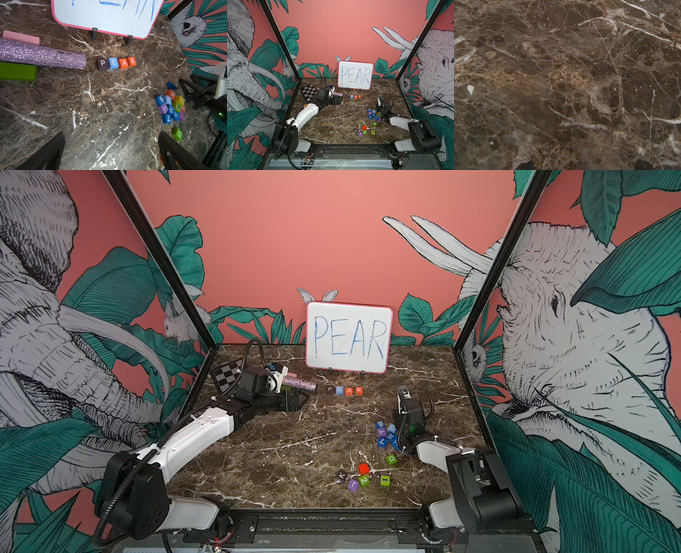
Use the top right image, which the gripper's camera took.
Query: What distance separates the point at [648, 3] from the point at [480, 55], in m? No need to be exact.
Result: ~0.27m
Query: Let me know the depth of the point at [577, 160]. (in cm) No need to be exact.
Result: About 18cm from the camera.
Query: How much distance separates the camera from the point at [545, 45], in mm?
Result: 212mm from the camera.
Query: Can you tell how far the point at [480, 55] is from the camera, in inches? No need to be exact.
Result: Estimated at 7in.
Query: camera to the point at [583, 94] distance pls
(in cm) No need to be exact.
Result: It's roughly 20cm from the lens.
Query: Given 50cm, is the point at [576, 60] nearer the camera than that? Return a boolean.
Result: true
